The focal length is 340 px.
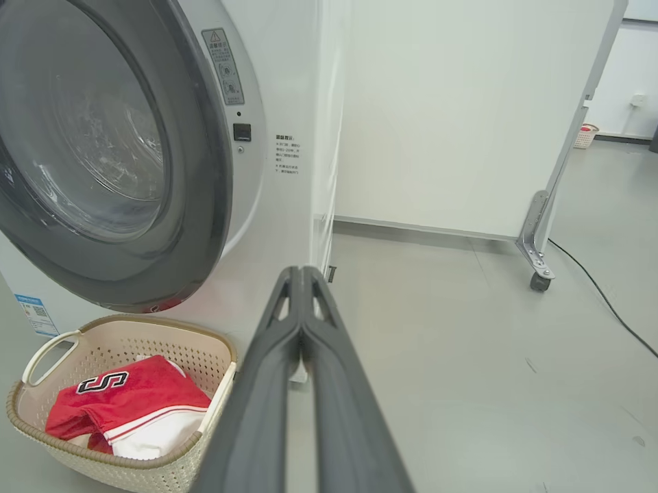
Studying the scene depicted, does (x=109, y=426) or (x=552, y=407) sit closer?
(x=109, y=426)

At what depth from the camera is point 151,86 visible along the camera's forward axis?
1.000ft

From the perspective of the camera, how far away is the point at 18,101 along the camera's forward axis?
0.402m

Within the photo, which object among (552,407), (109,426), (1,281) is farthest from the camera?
(1,281)

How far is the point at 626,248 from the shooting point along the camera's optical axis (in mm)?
1270

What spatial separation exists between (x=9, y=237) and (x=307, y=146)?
481mm

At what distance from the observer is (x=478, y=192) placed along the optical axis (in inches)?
40.97

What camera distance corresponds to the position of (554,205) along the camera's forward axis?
3.414 feet

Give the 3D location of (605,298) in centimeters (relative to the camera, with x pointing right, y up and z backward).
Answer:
(75.8, -14.6, -98.1)

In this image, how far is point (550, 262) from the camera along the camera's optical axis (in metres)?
1.140

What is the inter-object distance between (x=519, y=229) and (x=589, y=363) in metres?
0.444

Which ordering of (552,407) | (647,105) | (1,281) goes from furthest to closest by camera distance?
(647,105) > (1,281) > (552,407)

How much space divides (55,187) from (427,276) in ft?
2.995

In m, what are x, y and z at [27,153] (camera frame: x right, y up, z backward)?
(-0.443, 0.141, -0.445)

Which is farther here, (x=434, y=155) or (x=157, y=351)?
(x=434, y=155)

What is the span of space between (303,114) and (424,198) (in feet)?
2.455

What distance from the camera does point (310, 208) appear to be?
43.9 cm

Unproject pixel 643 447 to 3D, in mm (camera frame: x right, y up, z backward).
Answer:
(546, -348, -586)

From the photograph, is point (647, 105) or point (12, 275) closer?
point (12, 275)

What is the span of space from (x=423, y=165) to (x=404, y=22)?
0.356 metres

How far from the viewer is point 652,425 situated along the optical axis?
2.055 ft

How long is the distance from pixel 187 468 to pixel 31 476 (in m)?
0.288

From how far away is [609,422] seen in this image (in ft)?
2.063
